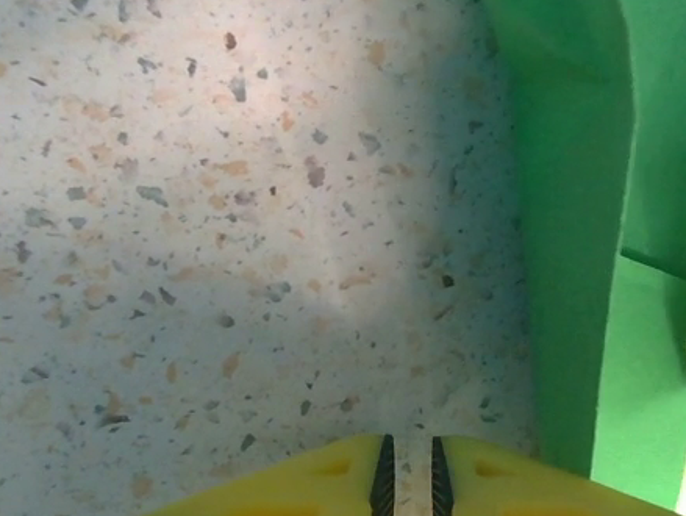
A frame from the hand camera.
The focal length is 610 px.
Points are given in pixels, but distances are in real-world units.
Prompt: How far apart, point to point, are the spot at <557, 449> and the spot at <491, 213>?
Response: 0.040 meters

Prompt: How far away from the viewer does the spot at <535, 252> sit?
Response: 0.090 meters

Prompt: Give the 3D distance separating the spot at <100, 32> and the spot at <539, 72>.
Response: 0.061 meters

Prompt: Estimate the distance between the camera and the spot at <557, 449>.
Response: 0.096 meters

Prompt: Let me know the depth of the spot at <85, 17>.
Response: 0.085 meters

